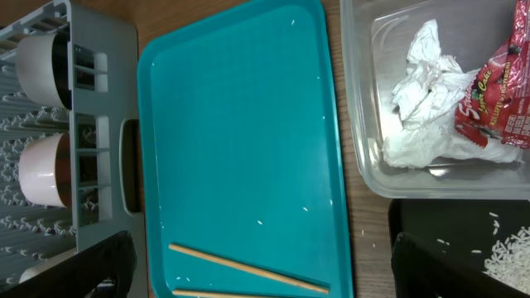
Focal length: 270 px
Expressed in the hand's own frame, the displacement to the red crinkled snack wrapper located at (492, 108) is 6.8 inches right, 0.6 inches up and 4.9 inches forward.
